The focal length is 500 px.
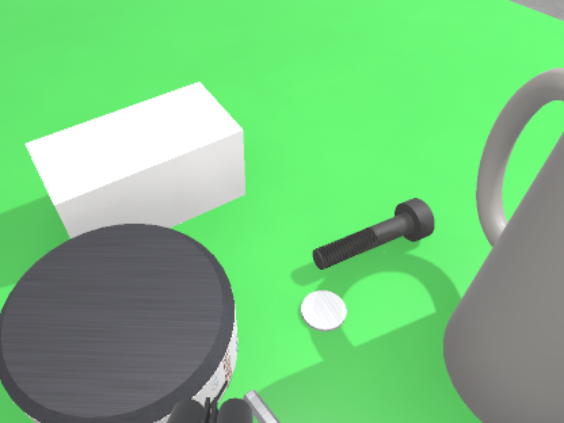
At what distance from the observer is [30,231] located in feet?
0.772

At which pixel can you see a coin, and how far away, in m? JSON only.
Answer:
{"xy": [323, 311], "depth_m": 0.209}

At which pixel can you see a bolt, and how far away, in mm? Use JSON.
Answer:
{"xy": [406, 224], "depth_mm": 227}

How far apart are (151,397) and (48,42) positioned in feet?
0.957

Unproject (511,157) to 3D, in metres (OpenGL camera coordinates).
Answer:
(0.123, 0.028, -0.278)

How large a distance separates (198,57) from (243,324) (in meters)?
0.204

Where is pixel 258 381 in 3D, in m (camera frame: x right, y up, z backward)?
(-0.009, -0.067, -0.189)

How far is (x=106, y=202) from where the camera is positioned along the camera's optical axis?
206 millimetres

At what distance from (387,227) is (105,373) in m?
0.134

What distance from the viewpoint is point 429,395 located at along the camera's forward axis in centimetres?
18.8

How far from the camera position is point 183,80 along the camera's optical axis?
12.59 inches

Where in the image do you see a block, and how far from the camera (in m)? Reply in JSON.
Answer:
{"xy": [144, 163], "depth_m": 0.208}

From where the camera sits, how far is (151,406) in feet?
0.483

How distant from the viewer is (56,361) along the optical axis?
0.155 m

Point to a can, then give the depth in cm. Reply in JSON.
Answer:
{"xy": [117, 334], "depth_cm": 16.2}

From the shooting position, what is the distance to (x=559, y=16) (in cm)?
198.0

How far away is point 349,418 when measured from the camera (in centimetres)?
18.1

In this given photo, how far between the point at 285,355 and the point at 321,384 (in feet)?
0.060
